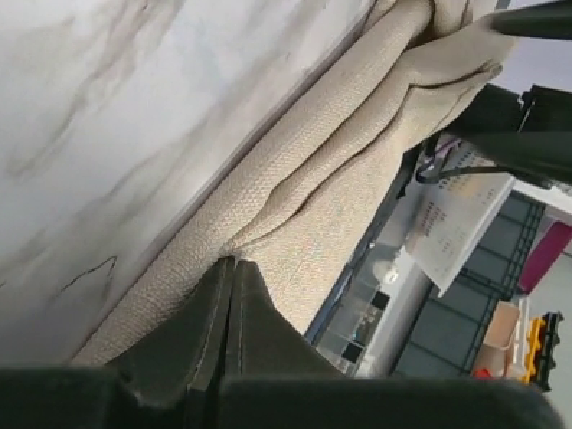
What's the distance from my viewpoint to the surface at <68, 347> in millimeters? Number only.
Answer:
106
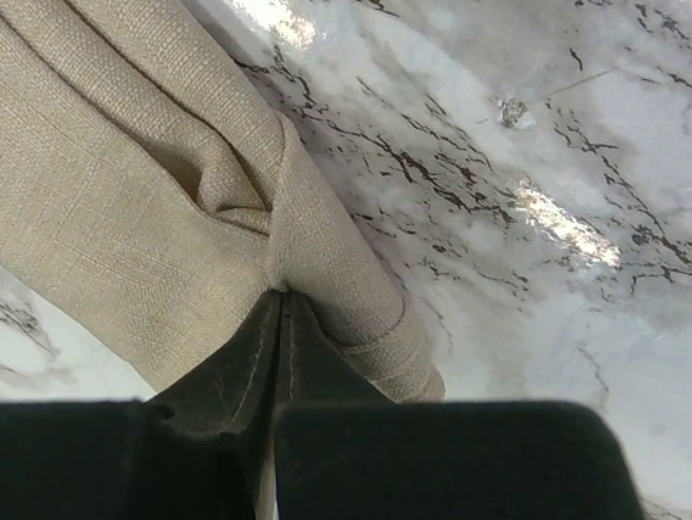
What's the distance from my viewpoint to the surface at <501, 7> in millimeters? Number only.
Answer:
110
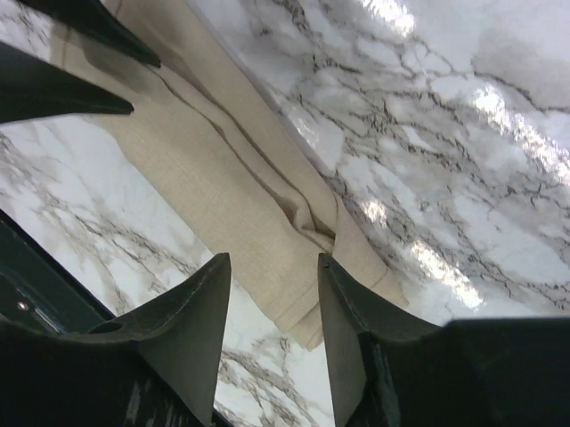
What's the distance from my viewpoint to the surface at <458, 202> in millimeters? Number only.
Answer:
191
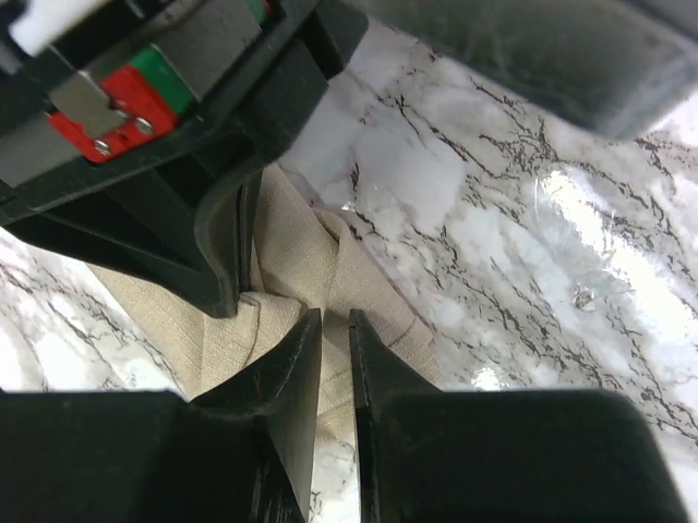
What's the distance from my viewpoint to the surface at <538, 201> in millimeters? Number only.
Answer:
144
